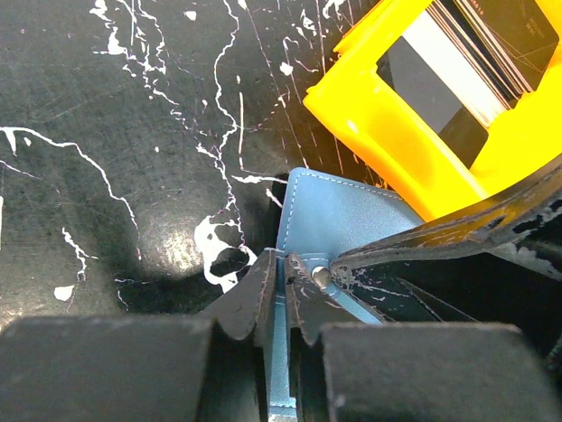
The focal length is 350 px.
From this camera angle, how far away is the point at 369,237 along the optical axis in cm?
16.8

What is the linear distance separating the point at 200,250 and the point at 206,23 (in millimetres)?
102

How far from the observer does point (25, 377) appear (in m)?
0.031

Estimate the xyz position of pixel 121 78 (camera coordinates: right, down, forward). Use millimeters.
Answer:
(-64, -53, 142)

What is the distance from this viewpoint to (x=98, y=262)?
5.19 inches

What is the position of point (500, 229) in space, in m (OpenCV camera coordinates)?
(0.050, 0.004, 0.079)

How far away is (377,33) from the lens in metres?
0.127

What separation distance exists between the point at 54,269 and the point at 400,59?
190 millimetres

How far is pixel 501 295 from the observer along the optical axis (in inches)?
3.51

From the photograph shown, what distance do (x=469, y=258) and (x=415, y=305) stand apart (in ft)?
0.125

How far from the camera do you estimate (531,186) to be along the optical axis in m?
0.086

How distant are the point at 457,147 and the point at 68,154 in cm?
19.7

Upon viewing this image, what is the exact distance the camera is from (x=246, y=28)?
0.548 ft

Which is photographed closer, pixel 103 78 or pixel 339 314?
pixel 339 314

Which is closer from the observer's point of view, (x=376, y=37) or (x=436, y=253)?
(x=436, y=253)

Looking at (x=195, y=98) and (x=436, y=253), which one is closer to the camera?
(x=436, y=253)

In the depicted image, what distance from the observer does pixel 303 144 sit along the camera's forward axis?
173 millimetres

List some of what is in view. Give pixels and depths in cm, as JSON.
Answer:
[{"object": "orange tray", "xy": [382, 131], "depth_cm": 14.7}, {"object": "card holder", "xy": [332, 208], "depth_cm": 16.3}]
